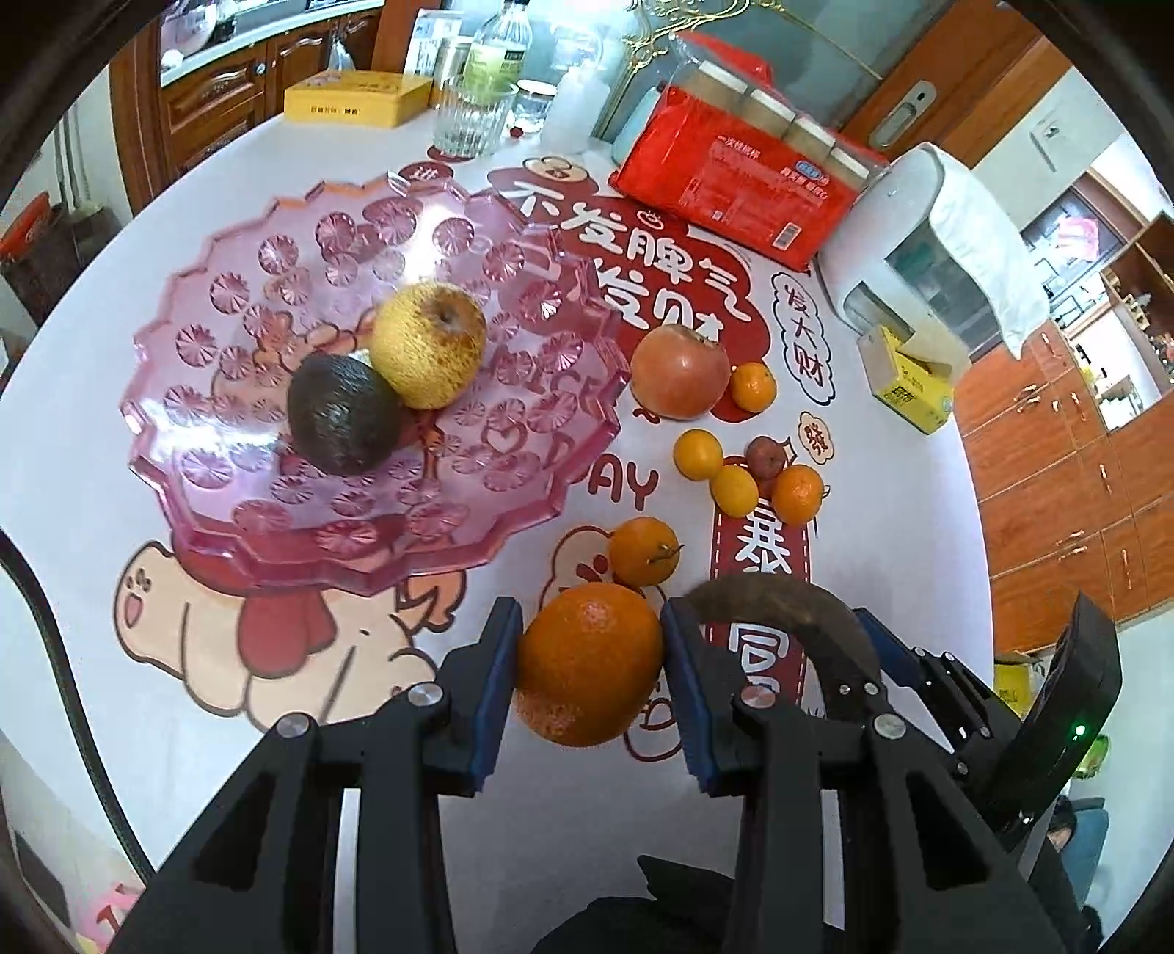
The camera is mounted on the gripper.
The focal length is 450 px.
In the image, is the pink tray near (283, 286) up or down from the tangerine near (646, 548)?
up
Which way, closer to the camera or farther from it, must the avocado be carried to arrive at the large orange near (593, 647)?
closer
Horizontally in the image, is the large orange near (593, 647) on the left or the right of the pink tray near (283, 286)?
right
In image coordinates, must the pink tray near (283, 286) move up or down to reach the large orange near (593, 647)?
down
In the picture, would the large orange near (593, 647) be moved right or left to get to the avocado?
left
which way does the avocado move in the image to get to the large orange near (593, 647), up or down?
down
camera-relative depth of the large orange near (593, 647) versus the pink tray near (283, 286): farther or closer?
closer
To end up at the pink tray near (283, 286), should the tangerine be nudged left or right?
left
